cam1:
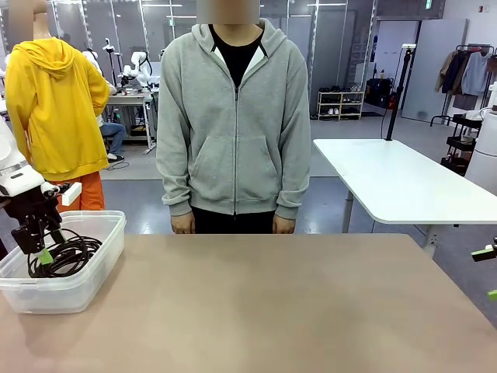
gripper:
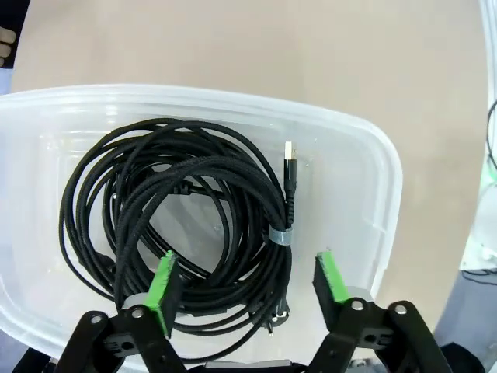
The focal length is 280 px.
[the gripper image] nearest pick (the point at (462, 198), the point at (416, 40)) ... the point at (416, 40)
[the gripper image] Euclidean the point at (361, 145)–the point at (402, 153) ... 15 centimeters
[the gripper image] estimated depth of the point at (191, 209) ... 26 centimeters
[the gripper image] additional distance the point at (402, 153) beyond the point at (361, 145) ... 11 centimeters
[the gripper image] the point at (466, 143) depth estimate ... 26 centimeters
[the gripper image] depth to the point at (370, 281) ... 16 centimeters
